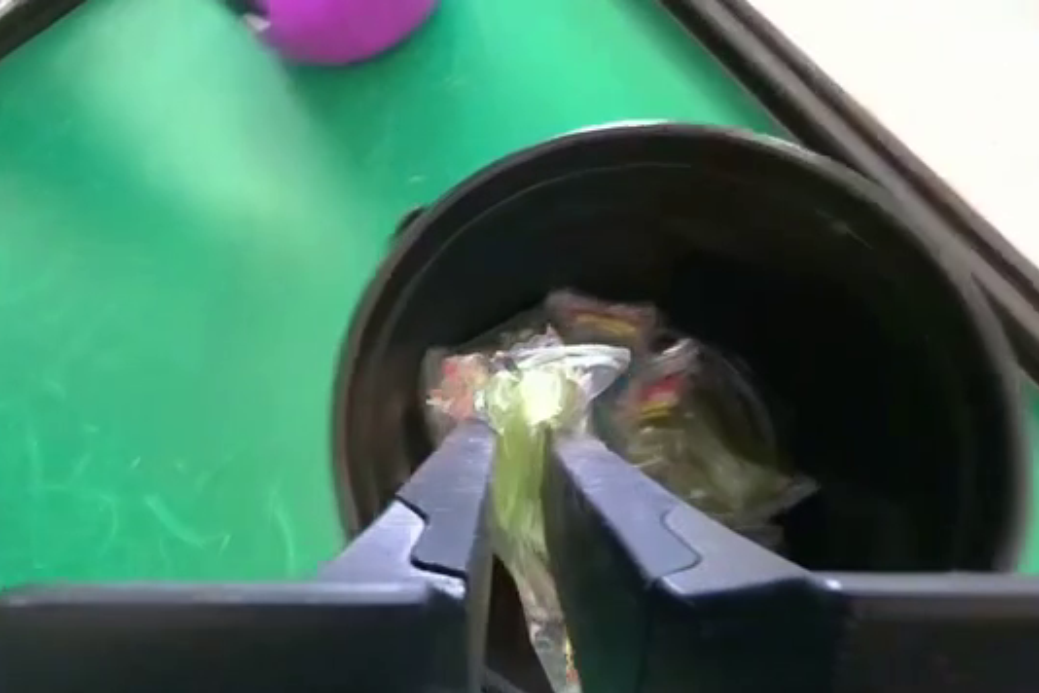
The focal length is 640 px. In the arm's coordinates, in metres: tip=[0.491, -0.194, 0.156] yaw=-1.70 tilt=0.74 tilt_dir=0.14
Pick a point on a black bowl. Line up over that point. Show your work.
Black bowl: at (940, 370)
Where the gripper would land: (586, 522)
Offset right in the image ≈ 0.087 m
Offset up in the image ≈ 0.024 m
Image right, in the arm's axes = (cos(yaw), sin(yaw)) = (cos(-1.70), sin(-1.70)) = (-0.129, -0.992)
Image up, in the arm's axes = (-sin(yaw), cos(yaw)) = (0.992, -0.129)
Move = offset right × image right + offset up × image up = 0.087 × (-0.129, -0.992) + 0.024 × (0.992, -0.129) = (0.013, -0.089) m
Target = tip + move = (0.491, -0.194) + (0.013, -0.089) = (0.504, -0.283) m
Distance to move = √(0.013² + (-0.089)²) = 0.090 m
Lined up to begin with (within 0.02 m)? 0.090 ≥ 0.02, so no
